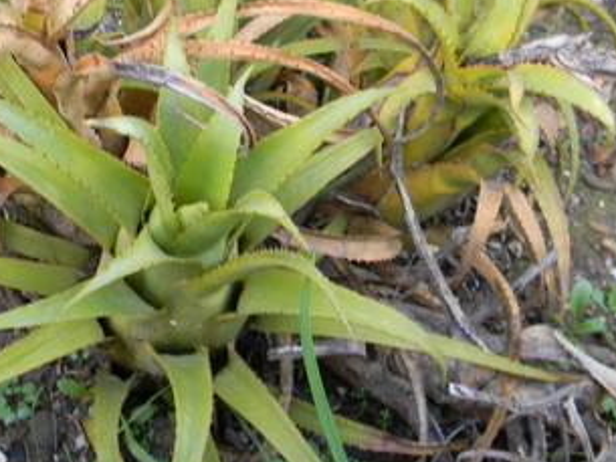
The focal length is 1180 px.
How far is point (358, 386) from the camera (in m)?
0.732
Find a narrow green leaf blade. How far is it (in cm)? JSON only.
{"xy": [5, 366], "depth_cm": 60.8}
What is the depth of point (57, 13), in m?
0.588
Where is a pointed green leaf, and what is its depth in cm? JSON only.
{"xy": [360, 323], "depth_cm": 59.6}
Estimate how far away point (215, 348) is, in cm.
65.7
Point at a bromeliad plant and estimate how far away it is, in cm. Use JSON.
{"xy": [172, 263], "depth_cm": 57.8}
